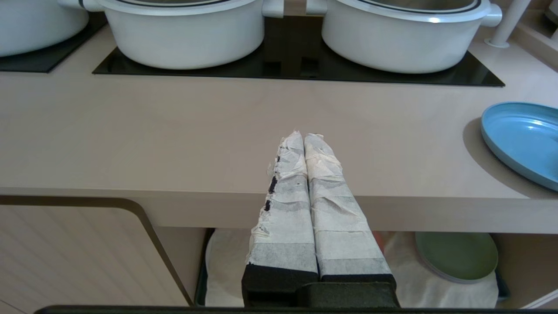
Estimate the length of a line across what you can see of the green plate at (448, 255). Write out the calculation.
Real size ≈ 19.9 cm
Edge pixels: (419, 255), (498, 256)
Size in the image = √((498 − 419)² + (256 − 255)²) = 79 px
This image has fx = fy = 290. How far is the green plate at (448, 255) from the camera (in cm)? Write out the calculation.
Depth = focal length × real size ÷ size in the image = 290 × 19.9 ÷ 79 = 73.1 cm
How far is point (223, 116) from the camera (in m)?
0.461
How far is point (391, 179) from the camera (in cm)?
37.5
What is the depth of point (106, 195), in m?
0.354
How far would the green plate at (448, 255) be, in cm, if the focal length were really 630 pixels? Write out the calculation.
Depth = focal length × real size ÷ size in the image = 630 × 19.9 ÷ 79 = 158.7 cm
